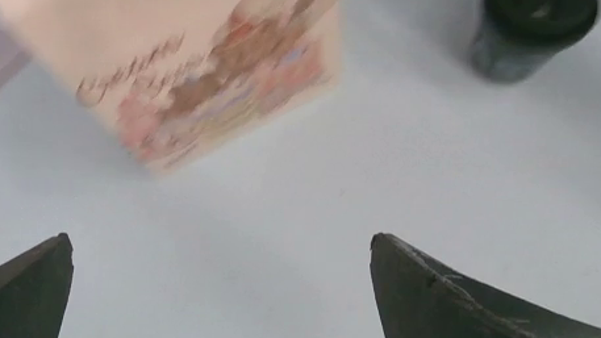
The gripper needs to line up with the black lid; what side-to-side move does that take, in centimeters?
25.6 cm right.
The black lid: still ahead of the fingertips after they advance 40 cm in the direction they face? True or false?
False.
